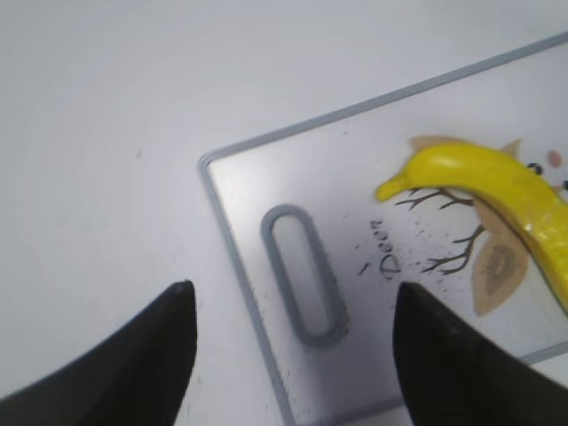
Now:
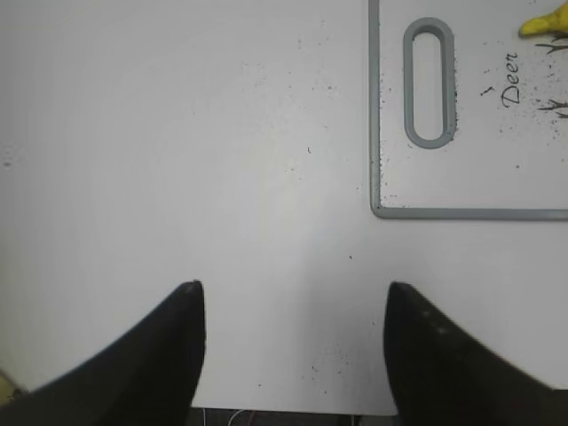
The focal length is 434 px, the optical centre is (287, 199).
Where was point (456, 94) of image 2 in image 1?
[335, 280]
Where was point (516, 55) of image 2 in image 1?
[380, 220]
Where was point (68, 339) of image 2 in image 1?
out of view
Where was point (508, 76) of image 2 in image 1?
[380, 246]
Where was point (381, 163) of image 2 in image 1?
[282, 380]
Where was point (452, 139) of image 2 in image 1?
[347, 331]
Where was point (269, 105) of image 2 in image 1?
hidden
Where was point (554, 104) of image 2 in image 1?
[434, 262]
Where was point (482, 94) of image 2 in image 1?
[361, 273]
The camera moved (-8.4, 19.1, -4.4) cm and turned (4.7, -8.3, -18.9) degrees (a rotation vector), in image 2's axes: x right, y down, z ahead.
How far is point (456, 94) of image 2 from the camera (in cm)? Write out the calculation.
Match in image 1: (335, 280)
Lens distortion: small
With the camera's turn undone = (335, 280) rotated by (-4.7, 8.3, 18.9) degrees = (364, 342)
Disparity in y = 342 - 94 = 248 px
Pixels from centre = 342 - 199 = 143 px
Depth = (focal length * move down - pixels from centre * move ahead) / disparity = (434 * 19.1 - 143 * (-4.4)) / 248 = (8289.4 - (-629.2)) / 248 = 8918.6 / 248 = 36.0 cm
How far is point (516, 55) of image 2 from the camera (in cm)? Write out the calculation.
Match in image 1: (380, 220)
Lens distortion: small
With the camera's turn undone = (380, 220) rotated by (-4.7, 8.3, 18.9) degrees = (430, 298)
Disparity in y = 298 - 55 = 243 px
Pixels from centre = 298 - 199 = 99 px
Depth = (focal length * move down - pixels from centre * move ahead) / disparity = (434 * 19.1 - 99 * (-4.4)) / 243 = (8289.4 - (-435.6)) / 243 = 8725 / 243 = 35.9 cm
